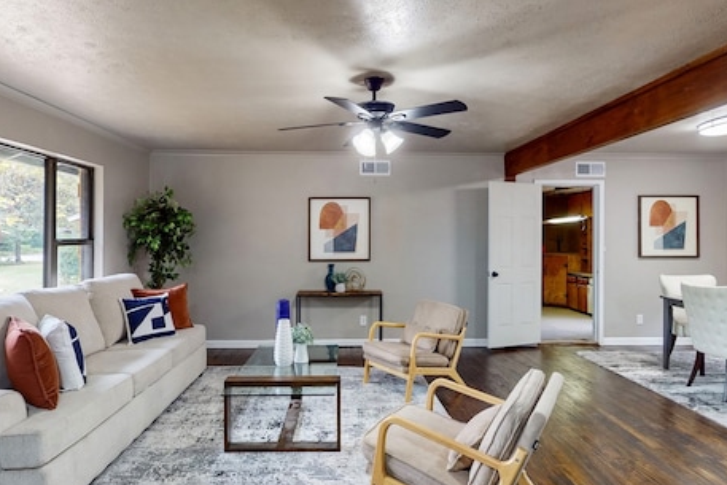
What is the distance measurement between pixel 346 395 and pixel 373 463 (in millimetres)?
1846

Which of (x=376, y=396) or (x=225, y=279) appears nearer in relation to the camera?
(x=376, y=396)

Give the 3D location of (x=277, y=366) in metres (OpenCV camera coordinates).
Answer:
(-0.62, 0.89, 3.41)

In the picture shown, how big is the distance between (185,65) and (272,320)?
11.9ft

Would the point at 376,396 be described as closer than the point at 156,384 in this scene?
No

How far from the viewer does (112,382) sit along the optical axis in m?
2.84

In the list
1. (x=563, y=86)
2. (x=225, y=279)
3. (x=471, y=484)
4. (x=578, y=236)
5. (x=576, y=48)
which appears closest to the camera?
(x=471, y=484)

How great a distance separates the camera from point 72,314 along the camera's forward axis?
11.2ft

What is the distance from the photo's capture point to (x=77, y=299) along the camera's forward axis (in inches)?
140

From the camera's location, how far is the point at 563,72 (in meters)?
3.04

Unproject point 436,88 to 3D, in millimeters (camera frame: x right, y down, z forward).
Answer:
(501, -1074, 3312)

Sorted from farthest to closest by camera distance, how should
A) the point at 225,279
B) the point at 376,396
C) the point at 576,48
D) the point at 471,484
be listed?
the point at 225,279, the point at 376,396, the point at 576,48, the point at 471,484

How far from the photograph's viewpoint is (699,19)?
2316mm

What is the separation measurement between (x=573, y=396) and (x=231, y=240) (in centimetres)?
404

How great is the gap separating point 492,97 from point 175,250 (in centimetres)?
374

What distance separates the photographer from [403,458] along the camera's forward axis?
7.29 ft

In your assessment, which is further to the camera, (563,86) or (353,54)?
(563,86)

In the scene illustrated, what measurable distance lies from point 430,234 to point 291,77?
3.42 metres

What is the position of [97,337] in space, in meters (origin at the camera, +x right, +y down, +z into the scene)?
(-2.07, 0.74, 3.60)

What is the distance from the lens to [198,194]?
5.79 m

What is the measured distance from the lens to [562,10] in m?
2.20

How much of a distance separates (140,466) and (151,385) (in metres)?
0.68

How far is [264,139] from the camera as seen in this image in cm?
499
